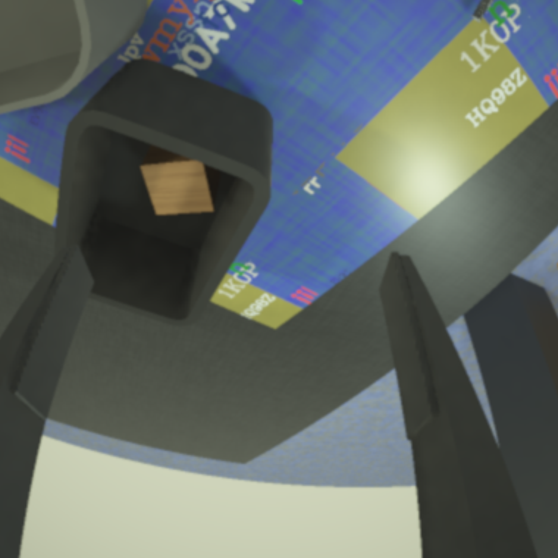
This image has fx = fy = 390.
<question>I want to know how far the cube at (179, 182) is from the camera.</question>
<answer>The range from the camera to the cube at (179, 182) is 18.3 centimetres.</answer>
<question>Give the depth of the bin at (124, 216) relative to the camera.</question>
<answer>The bin at (124, 216) appears at a camera distance of 24.1 centimetres.</answer>
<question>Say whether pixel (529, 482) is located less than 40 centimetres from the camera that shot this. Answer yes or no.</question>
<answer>No.</answer>
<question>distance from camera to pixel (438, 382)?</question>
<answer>From the lens, pixel (438, 382) is about 6.8 centimetres away.</answer>
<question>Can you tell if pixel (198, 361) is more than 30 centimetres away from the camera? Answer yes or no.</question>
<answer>Yes.</answer>
